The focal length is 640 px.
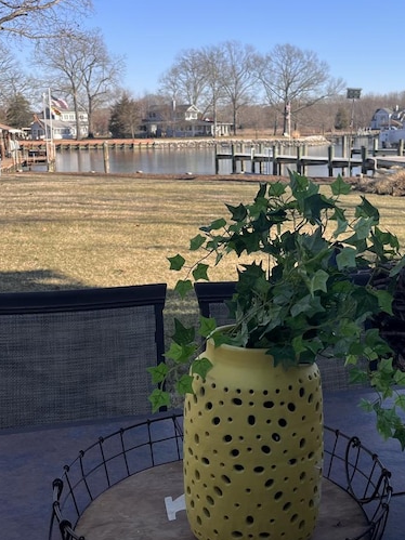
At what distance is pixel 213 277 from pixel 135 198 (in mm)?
7393

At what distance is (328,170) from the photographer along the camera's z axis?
1199 inches

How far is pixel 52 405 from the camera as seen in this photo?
6.26 feet

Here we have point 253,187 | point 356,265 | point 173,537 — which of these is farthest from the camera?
point 253,187

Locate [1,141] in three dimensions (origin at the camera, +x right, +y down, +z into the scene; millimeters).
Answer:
(-10558, -6830, 34226)

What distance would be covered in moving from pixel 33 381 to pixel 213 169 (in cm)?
3069

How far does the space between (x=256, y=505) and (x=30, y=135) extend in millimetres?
68352

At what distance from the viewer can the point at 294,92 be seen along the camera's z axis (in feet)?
245

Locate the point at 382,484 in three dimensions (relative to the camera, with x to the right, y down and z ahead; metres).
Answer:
(0.34, 0.41, 1.22)

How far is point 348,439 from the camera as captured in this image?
1.38m

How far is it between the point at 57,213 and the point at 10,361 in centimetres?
866

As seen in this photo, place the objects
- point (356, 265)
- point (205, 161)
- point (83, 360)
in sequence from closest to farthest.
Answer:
point (356, 265) < point (83, 360) < point (205, 161)

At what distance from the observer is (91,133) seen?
229 ft

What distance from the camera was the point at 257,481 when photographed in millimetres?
924

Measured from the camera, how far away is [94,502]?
45.8 inches

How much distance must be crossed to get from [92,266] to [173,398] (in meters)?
3.17

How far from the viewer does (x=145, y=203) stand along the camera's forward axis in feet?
39.0

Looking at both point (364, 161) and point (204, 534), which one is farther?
point (364, 161)

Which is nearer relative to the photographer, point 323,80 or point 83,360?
point 83,360

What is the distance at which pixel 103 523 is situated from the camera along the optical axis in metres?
1.10

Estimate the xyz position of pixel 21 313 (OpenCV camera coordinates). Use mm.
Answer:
(-522, 123, 1909)

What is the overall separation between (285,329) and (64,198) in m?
12.0

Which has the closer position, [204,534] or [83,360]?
[204,534]
